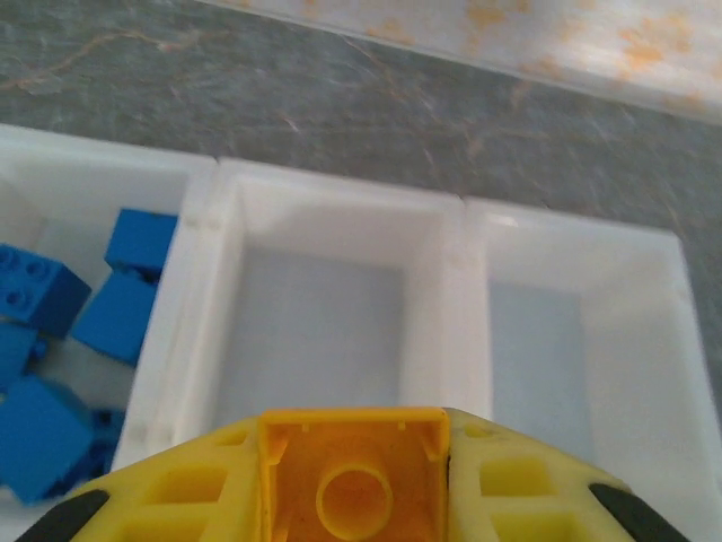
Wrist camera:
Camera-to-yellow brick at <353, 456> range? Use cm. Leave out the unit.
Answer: 8.8
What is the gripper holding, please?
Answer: The gripper is holding a yellow-orange toy brick, with its hollow underside facing the camera.
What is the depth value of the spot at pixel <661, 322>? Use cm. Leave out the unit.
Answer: 22.6
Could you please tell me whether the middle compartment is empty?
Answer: Yes, the middle compartment looks empty.
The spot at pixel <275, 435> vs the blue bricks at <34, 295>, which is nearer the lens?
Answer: spot at pixel <275, 435>
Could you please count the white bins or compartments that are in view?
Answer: There are three white bins or compartments in view.
